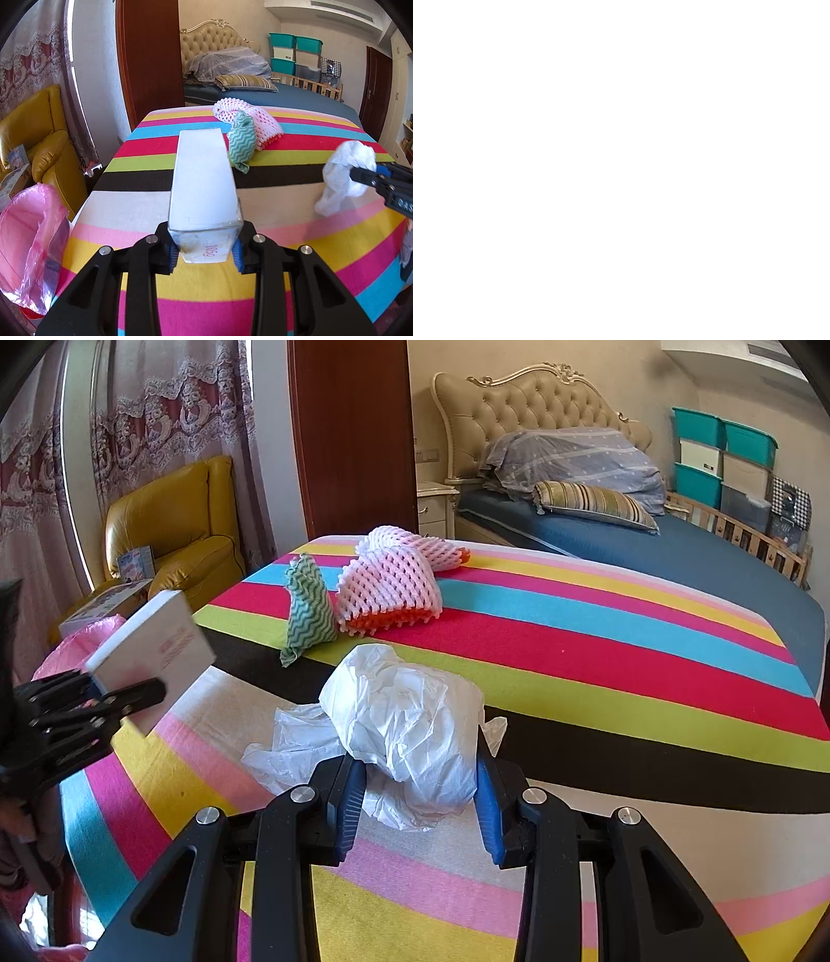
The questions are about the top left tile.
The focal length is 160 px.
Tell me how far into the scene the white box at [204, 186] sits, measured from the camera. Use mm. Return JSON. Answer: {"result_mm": 90}
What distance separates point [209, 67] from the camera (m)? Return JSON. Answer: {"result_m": 1.425}
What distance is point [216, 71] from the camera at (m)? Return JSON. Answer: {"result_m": 1.465}
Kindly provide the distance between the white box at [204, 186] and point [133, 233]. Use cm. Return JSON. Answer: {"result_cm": 12.0}
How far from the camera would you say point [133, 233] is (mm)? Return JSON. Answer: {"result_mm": 154}
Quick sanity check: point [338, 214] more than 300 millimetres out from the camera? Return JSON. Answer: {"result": false}
